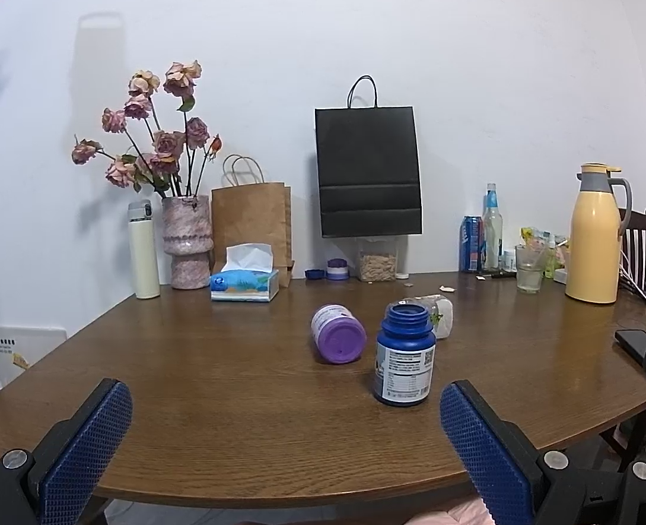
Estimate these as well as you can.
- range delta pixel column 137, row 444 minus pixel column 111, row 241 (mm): -682
